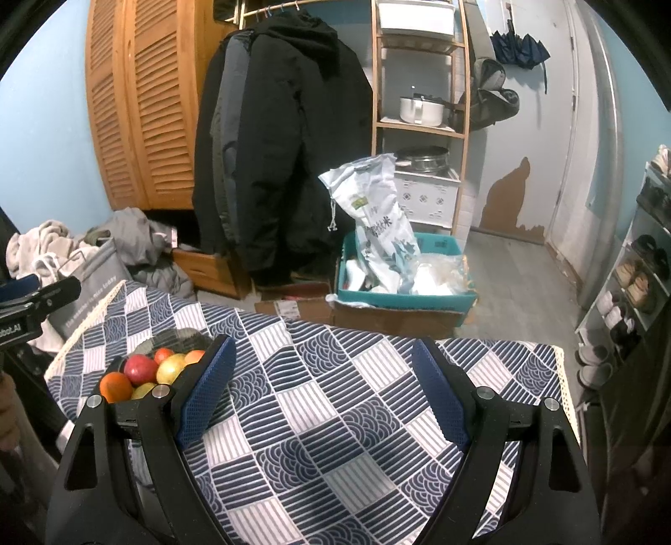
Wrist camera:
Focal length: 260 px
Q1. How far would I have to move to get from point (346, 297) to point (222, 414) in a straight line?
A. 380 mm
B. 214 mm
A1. A.

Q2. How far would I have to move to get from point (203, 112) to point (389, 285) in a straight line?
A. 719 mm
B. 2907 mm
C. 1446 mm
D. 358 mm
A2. A.

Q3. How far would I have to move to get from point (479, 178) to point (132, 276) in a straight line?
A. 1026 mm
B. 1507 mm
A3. B.

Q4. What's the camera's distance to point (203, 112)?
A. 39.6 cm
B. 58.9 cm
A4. B.

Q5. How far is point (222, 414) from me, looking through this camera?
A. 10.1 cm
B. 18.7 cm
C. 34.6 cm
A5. C.

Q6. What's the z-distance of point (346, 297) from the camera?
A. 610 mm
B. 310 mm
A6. A.

